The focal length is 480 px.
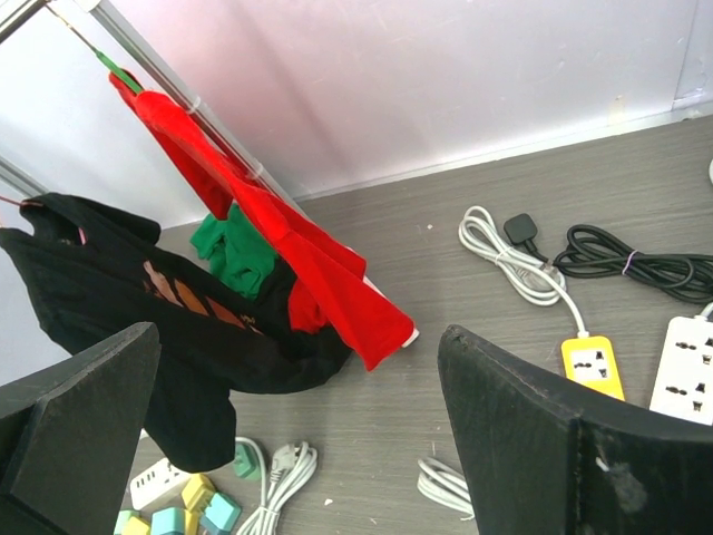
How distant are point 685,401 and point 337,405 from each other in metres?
0.395

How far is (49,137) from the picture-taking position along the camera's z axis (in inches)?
32.81

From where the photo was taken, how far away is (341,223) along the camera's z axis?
2.769ft

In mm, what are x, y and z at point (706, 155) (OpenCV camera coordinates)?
(438, -141, 654)

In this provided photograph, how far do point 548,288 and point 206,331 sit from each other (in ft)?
1.356

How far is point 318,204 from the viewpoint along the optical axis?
892 millimetres

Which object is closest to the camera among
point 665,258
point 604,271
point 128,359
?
point 128,359

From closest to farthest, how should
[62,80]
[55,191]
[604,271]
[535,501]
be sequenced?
[535,501] < [604,271] < [62,80] < [55,191]

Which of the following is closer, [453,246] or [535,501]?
[535,501]

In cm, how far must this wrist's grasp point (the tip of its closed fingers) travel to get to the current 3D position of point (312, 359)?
46.6

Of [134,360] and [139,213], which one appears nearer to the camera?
[134,360]

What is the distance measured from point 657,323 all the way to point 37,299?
0.634 metres

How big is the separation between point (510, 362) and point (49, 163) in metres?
1.039

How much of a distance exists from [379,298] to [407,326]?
6.8 centimetres

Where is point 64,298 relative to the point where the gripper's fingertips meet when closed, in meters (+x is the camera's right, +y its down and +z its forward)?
(-0.226, 0.006, 0.231)

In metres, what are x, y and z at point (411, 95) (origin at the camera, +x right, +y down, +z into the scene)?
(0.078, -0.250, 0.713)

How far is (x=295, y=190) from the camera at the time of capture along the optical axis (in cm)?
91.1

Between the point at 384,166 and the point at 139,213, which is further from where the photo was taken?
the point at 139,213

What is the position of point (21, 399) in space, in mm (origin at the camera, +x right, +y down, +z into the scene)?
(-59, 23, 79)

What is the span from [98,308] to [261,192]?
0.582 ft

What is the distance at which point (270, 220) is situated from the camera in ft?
1.251

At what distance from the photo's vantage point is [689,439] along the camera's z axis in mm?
56

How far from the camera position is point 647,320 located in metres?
0.581

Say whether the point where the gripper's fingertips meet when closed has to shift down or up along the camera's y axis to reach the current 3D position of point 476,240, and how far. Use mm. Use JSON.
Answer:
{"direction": "up", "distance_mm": 58}

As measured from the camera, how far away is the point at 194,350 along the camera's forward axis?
0.458 m

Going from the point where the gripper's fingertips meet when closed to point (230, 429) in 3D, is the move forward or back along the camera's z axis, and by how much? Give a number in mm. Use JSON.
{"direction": "forward", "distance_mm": 329}

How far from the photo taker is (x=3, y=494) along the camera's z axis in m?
0.068
